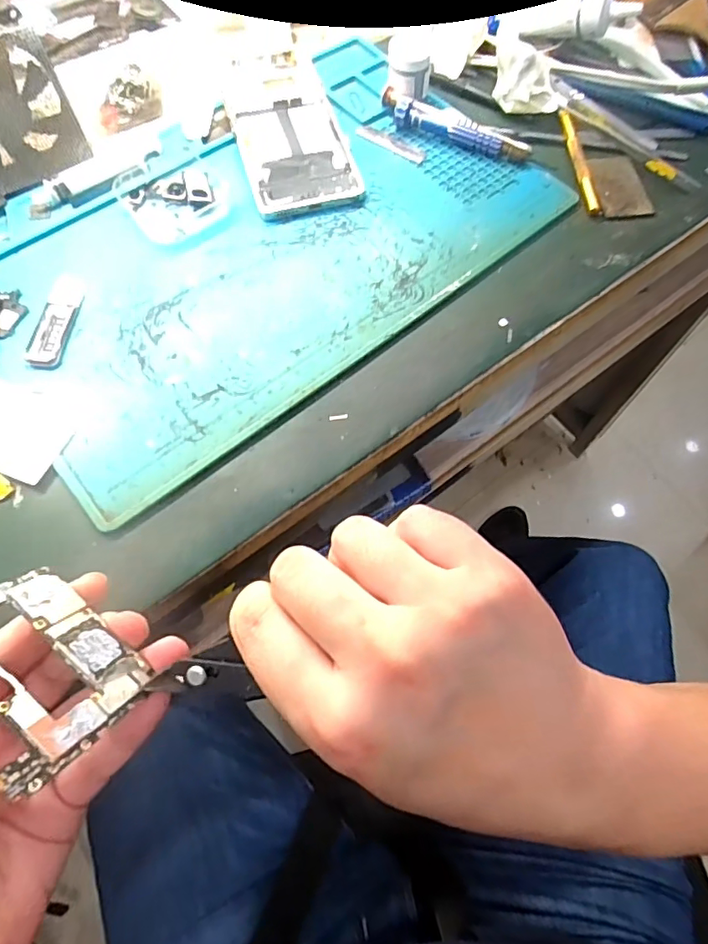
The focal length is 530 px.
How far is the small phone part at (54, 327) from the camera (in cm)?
32.1
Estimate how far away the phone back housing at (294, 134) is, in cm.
39.1
